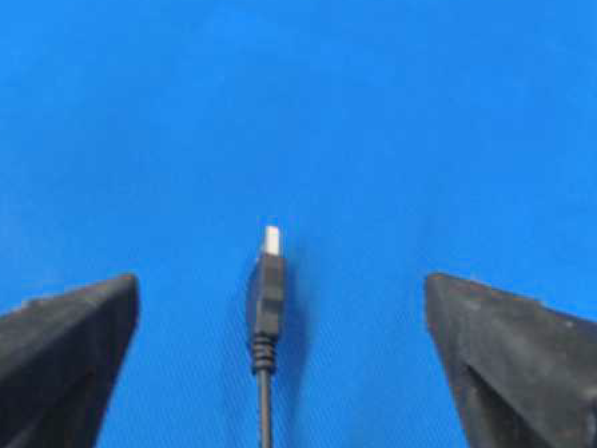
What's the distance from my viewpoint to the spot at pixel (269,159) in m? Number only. 0.294
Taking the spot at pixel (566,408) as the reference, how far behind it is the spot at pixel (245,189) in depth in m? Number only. 0.183
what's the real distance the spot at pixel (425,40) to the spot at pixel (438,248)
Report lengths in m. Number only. 0.099
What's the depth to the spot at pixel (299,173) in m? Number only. 0.292
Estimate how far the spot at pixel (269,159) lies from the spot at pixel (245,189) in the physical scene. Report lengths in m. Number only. 0.016
